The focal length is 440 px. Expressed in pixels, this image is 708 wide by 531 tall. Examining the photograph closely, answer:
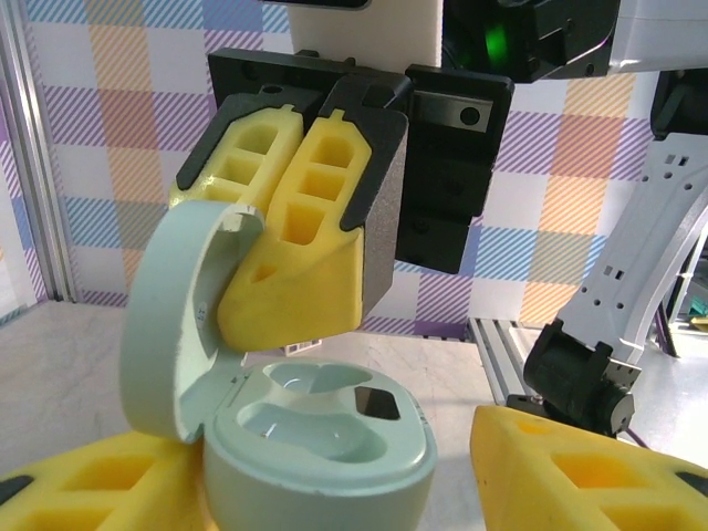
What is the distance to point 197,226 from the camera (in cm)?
7.0

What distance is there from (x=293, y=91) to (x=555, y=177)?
0.628 metres

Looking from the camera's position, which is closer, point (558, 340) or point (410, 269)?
point (558, 340)

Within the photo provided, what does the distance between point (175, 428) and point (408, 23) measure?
127 mm

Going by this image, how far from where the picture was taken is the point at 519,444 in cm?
7.4

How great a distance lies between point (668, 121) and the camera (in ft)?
1.199

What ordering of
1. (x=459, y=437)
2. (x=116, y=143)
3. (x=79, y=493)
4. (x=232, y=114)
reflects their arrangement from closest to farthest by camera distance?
(x=79, y=493) < (x=232, y=114) < (x=459, y=437) < (x=116, y=143)

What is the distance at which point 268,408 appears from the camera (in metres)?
0.085

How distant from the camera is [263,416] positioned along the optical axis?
3.30 inches

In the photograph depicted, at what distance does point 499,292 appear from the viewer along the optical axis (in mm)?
730

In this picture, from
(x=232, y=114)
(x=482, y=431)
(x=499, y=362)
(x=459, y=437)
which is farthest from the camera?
(x=499, y=362)

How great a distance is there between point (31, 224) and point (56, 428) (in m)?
0.425

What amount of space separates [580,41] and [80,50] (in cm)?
71.9

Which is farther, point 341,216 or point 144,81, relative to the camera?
point 144,81

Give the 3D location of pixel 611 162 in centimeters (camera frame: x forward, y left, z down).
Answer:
(64.3, -39.4, -15.7)

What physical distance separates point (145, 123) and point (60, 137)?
0.151 m

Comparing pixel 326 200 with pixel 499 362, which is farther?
pixel 499 362

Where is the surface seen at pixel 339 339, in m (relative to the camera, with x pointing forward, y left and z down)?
(0.660, 0.013, 0.109)

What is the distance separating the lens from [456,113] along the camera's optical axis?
134 millimetres

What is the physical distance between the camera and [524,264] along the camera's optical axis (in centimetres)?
71.0

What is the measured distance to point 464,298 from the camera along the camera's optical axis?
2.422 ft

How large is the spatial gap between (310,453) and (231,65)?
0.123 meters

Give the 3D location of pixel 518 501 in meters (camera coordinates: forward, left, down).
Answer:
(0.071, -0.028, 0.039)
